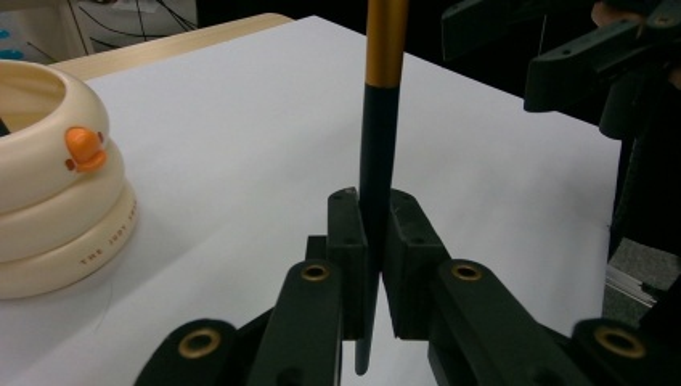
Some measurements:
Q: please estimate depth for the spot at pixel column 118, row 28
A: 191.1 centimeters.
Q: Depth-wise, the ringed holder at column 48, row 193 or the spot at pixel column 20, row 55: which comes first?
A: The ringed holder at column 48, row 193.
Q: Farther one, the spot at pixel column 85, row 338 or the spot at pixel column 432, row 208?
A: The spot at pixel column 432, row 208.
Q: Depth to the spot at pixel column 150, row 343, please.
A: 18.6 centimeters.
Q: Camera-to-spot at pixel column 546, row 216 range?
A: 32.0 centimeters.
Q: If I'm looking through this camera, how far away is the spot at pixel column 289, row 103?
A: 39.0 centimeters.
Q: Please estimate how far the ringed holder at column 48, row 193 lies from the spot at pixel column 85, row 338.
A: 8.0 centimeters.
